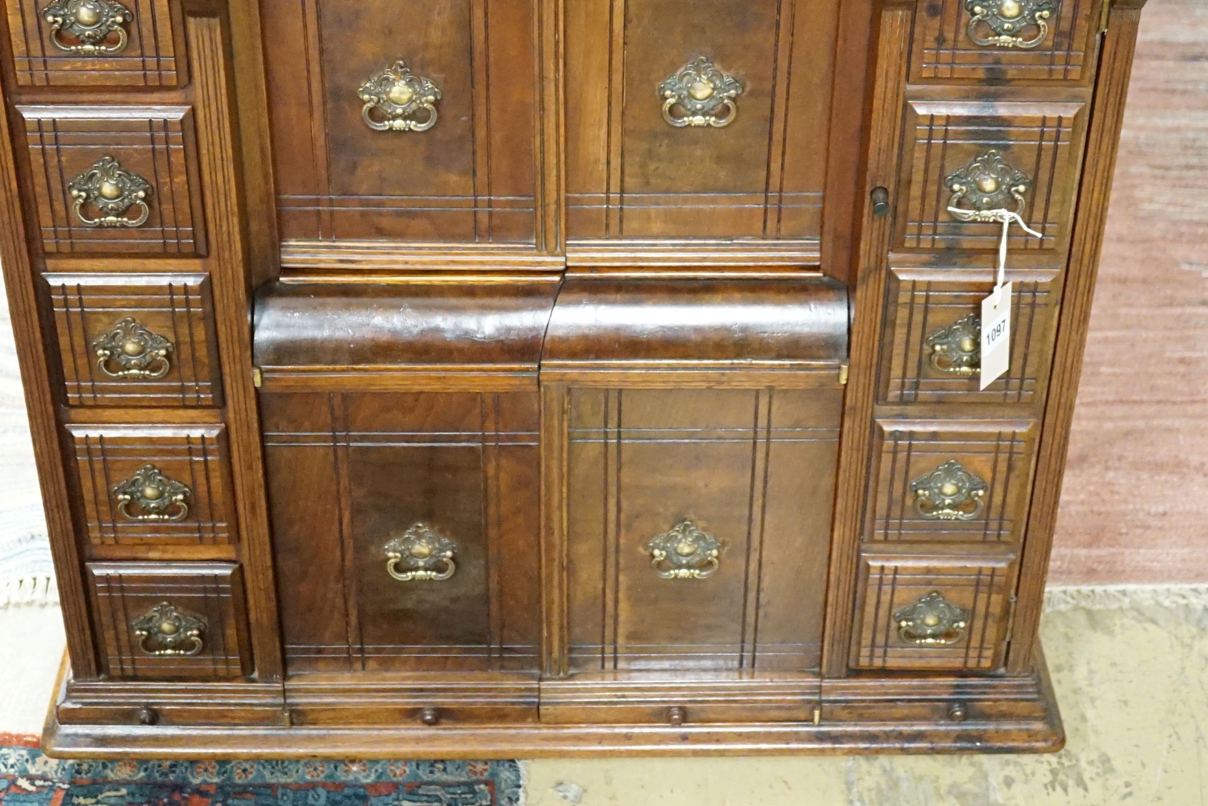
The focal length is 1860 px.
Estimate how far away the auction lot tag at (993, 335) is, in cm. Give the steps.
Opposite edges: (997, 286), (993, 381)
Actual span ≈ 9.5 cm
Span in the image = √((997 - 993)² + (381 - 286)²) = 95 px
Depth = focal length × actual span / span in the image = 1860 × 9.5 / 95 = 186.0 cm
